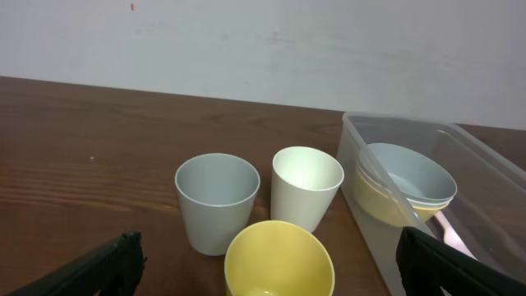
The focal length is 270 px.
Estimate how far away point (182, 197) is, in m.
0.228
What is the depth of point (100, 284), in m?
0.072
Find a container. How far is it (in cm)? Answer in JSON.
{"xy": [482, 217], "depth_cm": 34.0}
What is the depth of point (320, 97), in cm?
60.4
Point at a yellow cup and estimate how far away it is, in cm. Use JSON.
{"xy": [278, 263], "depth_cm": 22.6}
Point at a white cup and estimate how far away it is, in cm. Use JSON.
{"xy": [307, 172], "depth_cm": 32.1}
